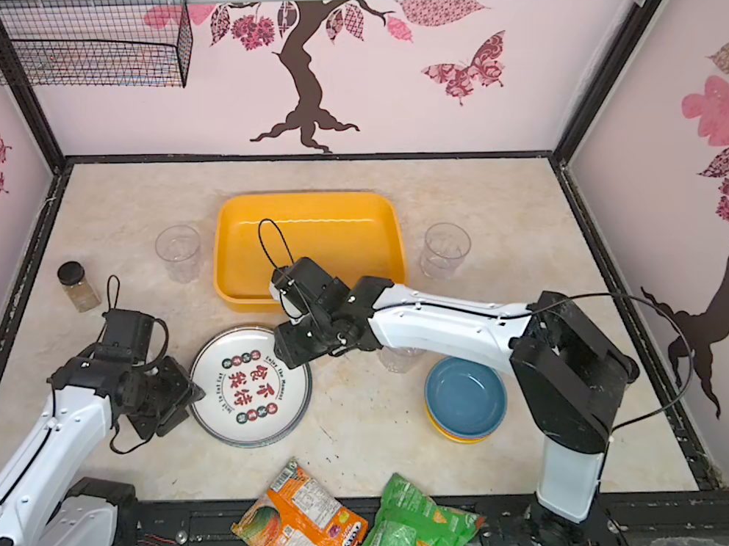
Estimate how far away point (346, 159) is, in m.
1.247
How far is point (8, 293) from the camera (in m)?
1.080
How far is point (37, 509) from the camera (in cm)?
45.7
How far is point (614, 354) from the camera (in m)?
0.513
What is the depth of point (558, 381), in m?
0.473
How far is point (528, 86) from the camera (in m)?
1.160
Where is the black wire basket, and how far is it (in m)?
(117, 43), 0.812 m
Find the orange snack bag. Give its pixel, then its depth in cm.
(305, 533), 73.6 cm
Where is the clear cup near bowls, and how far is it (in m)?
(399, 360), 0.889 m
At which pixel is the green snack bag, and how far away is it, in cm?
(411, 531), 71.0 cm
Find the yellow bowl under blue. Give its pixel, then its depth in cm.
(457, 439), 78.7 cm
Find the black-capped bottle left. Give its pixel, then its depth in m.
(81, 295), 0.937 m
